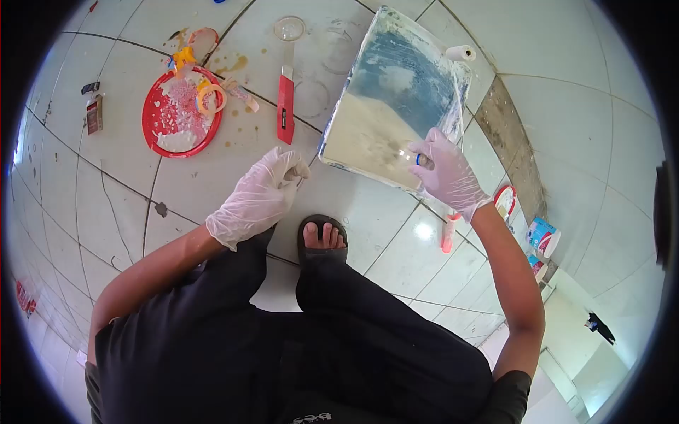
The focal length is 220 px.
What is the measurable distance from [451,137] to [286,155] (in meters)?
0.372

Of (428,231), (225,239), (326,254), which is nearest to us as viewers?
(225,239)

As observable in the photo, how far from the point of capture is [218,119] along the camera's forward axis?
32.5 cm

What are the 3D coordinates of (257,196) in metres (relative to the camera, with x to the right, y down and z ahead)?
(-0.092, -0.022, 0.232)

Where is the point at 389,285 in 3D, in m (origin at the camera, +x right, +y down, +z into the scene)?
(0.165, 0.229, 0.681)

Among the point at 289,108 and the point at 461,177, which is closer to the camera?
the point at 461,177

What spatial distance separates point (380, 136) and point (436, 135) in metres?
0.143

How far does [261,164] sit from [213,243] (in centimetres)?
11.2

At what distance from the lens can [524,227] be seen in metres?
0.852

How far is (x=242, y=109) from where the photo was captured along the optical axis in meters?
0.347

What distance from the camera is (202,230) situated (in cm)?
20.8

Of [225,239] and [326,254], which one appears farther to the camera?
[326,254]

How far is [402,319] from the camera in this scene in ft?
0.967

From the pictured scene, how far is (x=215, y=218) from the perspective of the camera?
22.2cm

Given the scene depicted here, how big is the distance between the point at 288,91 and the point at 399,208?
383 millimetres

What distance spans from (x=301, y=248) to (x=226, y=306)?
0.250 m

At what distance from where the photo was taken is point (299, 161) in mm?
290

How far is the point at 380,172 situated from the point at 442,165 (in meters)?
0.178

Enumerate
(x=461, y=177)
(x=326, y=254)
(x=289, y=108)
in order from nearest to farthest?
(x=461, y=177), (x=289, y=108), (x=326, y=254)

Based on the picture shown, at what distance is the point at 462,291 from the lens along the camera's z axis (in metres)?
0.892

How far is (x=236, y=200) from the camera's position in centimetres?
23.3

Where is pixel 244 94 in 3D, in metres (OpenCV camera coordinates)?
(-0.179, -0.231, 0.336)

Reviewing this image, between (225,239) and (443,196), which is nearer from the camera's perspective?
(225,239)
